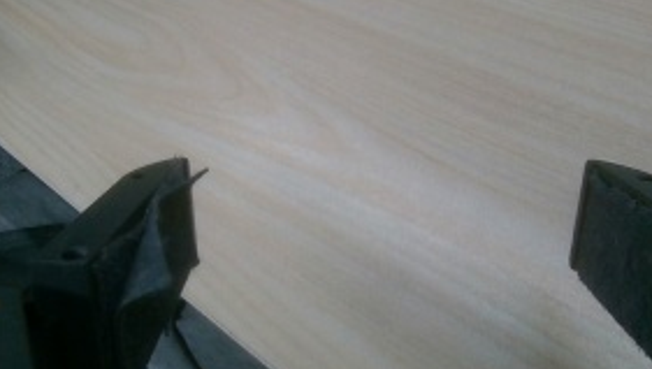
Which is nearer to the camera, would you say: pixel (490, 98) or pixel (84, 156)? pixel (490, 98)
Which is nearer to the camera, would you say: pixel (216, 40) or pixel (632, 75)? pixel (632, 75)
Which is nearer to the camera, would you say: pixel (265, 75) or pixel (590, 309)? pixel (590, 309)
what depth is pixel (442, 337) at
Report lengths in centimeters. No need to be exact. about 13 cm
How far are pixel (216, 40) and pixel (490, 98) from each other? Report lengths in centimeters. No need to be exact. about 11 cm
